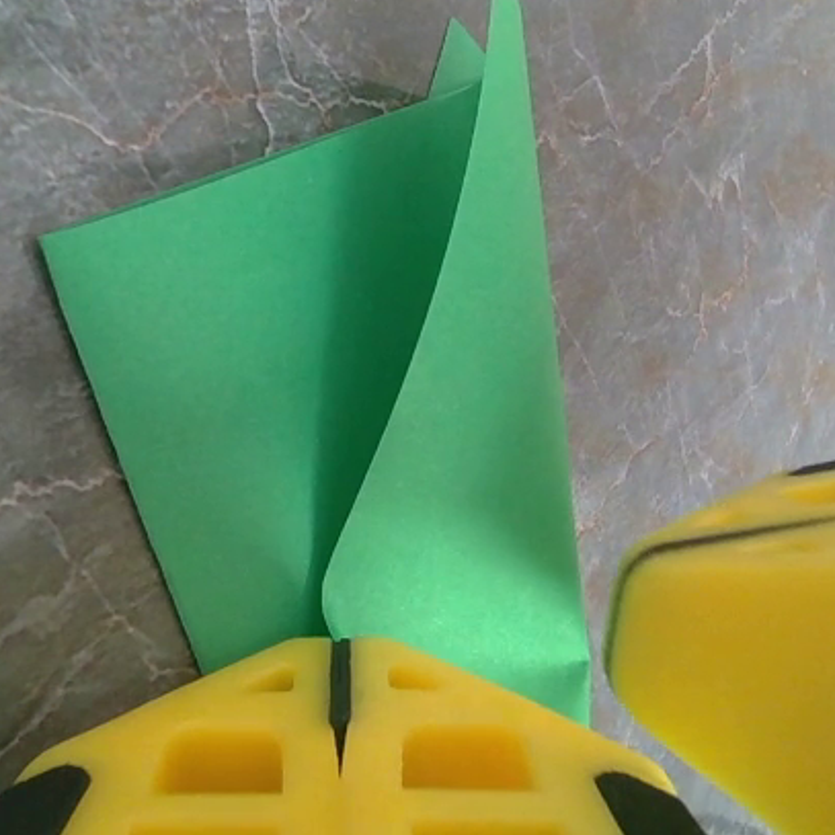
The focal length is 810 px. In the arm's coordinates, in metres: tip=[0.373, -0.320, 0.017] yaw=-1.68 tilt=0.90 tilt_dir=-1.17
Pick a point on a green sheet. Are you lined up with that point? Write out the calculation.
Green sheet: at (312, 329)
Spot straight below the gripper: (305, 667)
Error right in the picture ≈ -0.002 m
Error up in the picture ≈ 0.040 m
Picture right, in the arm's axes = (cos(yaw), sin(yaw)) = (cos(-1.68), sin(-1.68)) = (-0.109, -0.994)
Picture up, in the arm's axes = (-sin(yaw), cos(yaw)) = (0.994, -0.109)
Move = error right × picture right + error up × picture up = -0.002 × (-0.109, -0.994) + 0.040 × (0.994, -0.109) = (0.040, -0.002) m
Goal = tip + move = (0.373, -0.320) + (0.040, -0.002) = (0.413, -0.322) m
Distance to move = √(0.040² + (-0.002)²) = 0.040 m
Lined up (within 0.02 m)? 0.040 ≥ 0.02, so no
